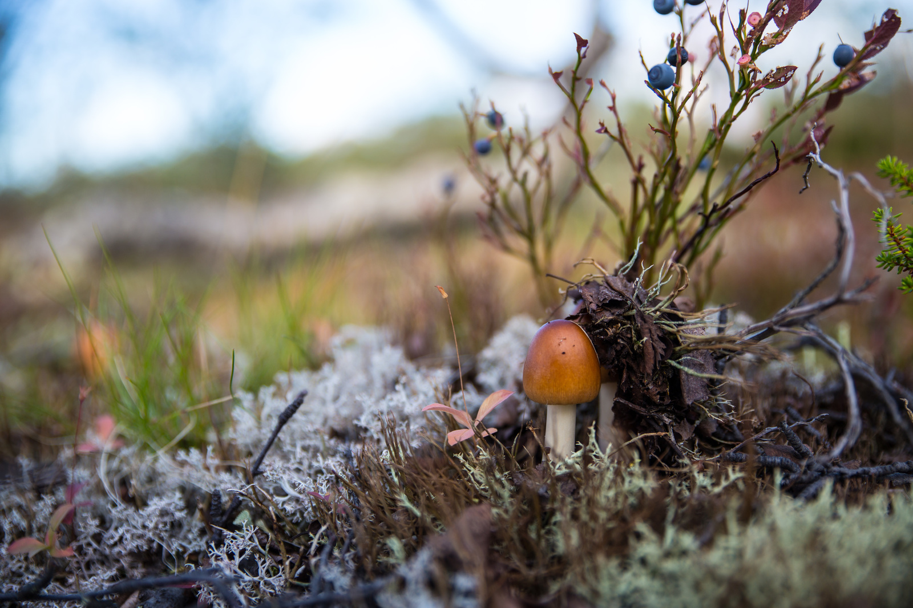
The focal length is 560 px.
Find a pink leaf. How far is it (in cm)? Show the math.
Position in the image: (467, 434)
Edges: (447, 438), (497, 429)
Span in pixels = sqrt((497 - 447)**2 + (438 - 429)**2) = 51 px
Actual span ~ 1.7 cm
Distance from the camera = focal length * actual span / span in pixels = 560 * 1.7 / 51 = 18.7 cm
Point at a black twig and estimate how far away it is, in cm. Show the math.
Position in the image: (263, 452)
Edges: (223, 527), (305, 390)
Span in pixels = sqrt((305 - 223)**2 + (527 - 390)**2) = 160 px
Actual span ~ 5.8 cm
Distance from the camera = focal length * actual span / span in pixels = 560 * 5.8 / 160 = 20.3 cm
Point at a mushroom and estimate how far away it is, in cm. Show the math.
Position in the image: (561, 380)
Edges: (560, 458), (561, 321)
Span in pixels = sqrt((561 - 560)**2 + (458 - 321)**2) = 137 px
Actual span ~ 4.3 cm
Distance from the camera = focal length * actual span / span in pixels = 560 * 4.3 / 137 = 17.6 cm
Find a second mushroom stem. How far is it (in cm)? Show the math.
Position in the image: (606, 414)
Edges: (604, 451), (608, 381)
Span in pixels = sqrt((608 - 604)**2 + (451 - 381)**2) = 70 px
Actual span ~ 2.5 cm
Distance from the camera = focal length * actual span / span in pixels = 560 * 2.5 / 70 = 20.0 cm
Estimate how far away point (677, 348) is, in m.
0.178
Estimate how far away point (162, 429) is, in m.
0.252
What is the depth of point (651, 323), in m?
0.178
